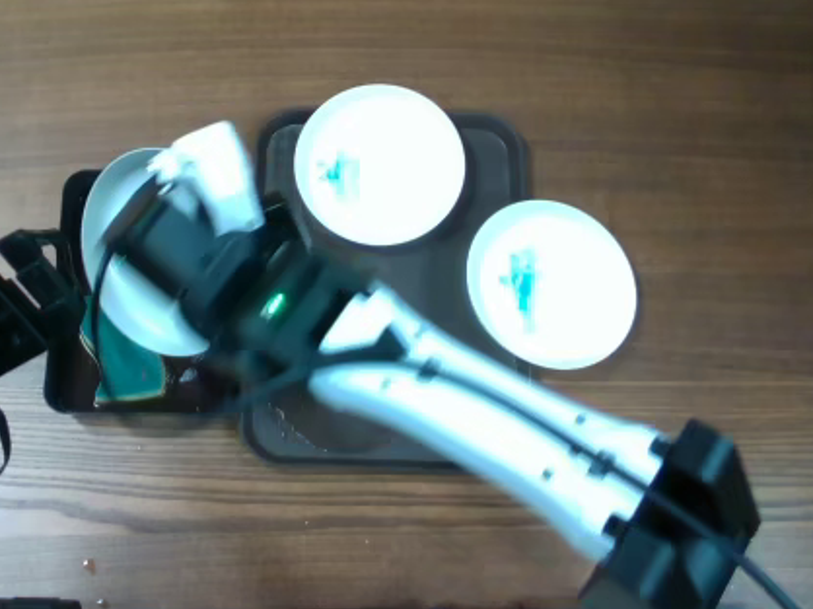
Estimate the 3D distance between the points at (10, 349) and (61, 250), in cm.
8.9
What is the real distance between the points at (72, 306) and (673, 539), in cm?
36.8
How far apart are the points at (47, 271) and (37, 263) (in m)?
0.010
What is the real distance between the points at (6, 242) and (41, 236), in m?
0.040
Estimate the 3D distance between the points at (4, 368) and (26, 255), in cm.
7.2
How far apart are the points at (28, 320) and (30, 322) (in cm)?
0.2
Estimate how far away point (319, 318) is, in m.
0.487
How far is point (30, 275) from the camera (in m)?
0.538
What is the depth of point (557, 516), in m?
0.453
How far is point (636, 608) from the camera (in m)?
0.425
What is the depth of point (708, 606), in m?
0.463
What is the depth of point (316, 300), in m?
0.492
